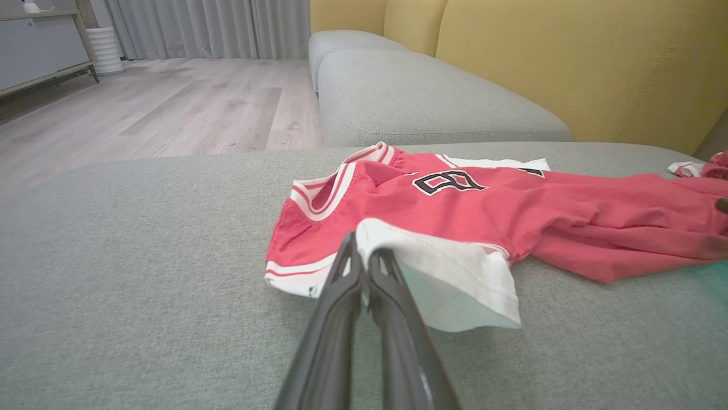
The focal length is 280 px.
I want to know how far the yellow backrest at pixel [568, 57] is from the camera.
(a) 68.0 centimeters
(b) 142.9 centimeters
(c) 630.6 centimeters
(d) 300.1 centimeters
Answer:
(a) 68.0 centimeters
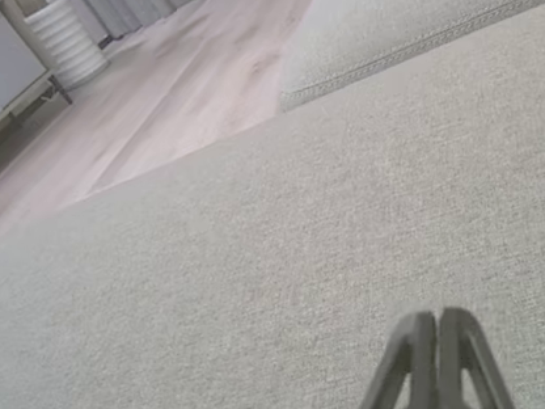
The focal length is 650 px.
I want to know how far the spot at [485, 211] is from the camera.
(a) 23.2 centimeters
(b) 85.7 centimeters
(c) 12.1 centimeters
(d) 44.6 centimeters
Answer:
(a) 23.2 centimeters
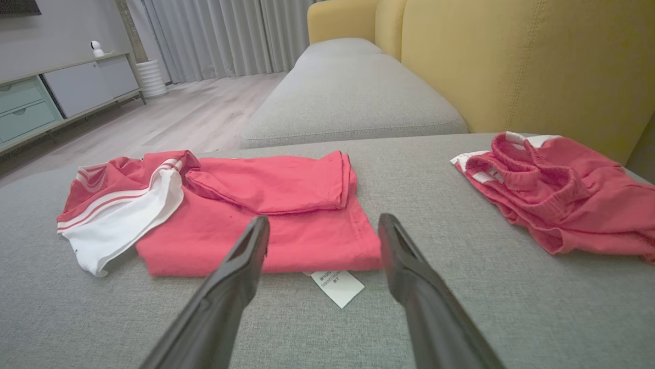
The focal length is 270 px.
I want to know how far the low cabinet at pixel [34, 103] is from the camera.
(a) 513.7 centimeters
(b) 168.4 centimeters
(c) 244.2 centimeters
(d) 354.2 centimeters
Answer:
(b) 168.4 centimeters
